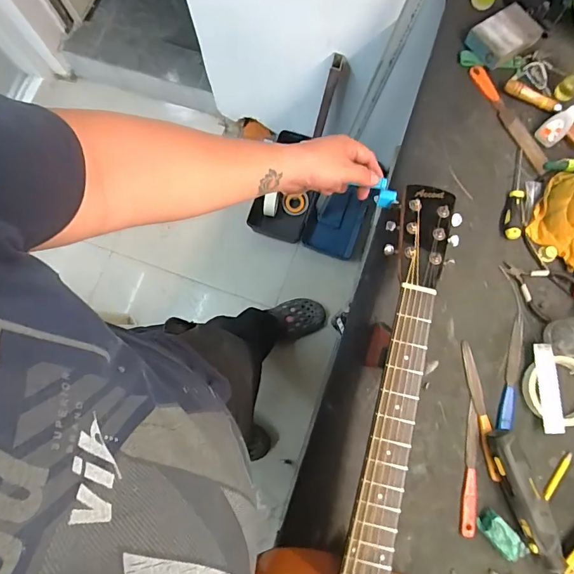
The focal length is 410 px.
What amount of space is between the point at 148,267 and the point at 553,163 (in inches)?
45.86

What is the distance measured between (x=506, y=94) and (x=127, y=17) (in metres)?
1.38

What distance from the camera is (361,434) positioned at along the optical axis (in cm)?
59.1

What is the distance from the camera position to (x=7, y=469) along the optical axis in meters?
0.16

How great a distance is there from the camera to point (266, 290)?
1450mm

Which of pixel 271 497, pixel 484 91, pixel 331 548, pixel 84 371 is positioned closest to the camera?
pixel 84 371

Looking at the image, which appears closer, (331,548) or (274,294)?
(331,548)

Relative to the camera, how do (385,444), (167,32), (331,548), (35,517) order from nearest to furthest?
(35,517) → (385,444) → (331,548) → (167,32)

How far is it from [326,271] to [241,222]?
1.110 feet

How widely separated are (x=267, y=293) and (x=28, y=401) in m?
1.28

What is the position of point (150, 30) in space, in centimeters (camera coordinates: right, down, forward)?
(-48.2, -90.3, 144.4)

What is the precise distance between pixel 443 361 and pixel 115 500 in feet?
1.62

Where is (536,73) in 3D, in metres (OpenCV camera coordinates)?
(0.412, -0.351, 0.676)

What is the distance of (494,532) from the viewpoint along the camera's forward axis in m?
0.53

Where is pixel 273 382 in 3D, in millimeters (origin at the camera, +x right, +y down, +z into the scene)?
(-43, 289, 1249)

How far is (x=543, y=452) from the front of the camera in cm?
56.8

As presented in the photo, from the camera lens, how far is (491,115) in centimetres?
67.5

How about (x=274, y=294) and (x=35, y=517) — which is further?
(x=274, y=294)

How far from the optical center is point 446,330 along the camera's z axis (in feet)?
1.99

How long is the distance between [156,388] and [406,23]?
2.697 feet

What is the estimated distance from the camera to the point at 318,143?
1.717 feet

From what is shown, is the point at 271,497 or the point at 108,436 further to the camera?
the point at 271,497

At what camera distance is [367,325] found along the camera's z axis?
63.3cm
